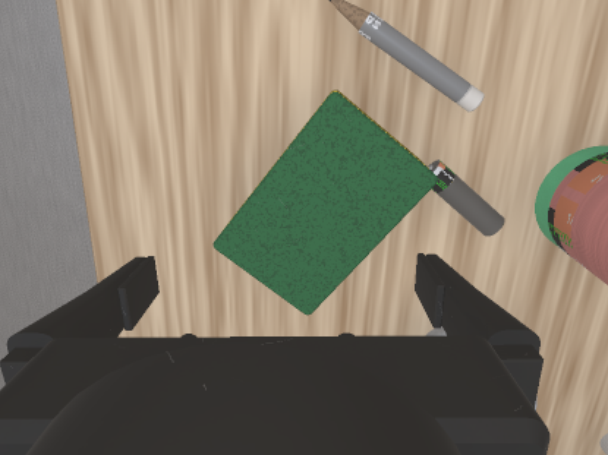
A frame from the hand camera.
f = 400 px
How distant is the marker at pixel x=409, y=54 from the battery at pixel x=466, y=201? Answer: 8.1 centimetres.
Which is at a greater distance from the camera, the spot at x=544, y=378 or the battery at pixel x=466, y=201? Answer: The spot at x=544, y=378.
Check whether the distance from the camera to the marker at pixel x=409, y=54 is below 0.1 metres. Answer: No.
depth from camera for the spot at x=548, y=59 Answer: 19.5 centimetres.
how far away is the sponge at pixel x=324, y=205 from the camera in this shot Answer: 19.1 centimetres.
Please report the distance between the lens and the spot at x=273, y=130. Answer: 21.9 centimetres.
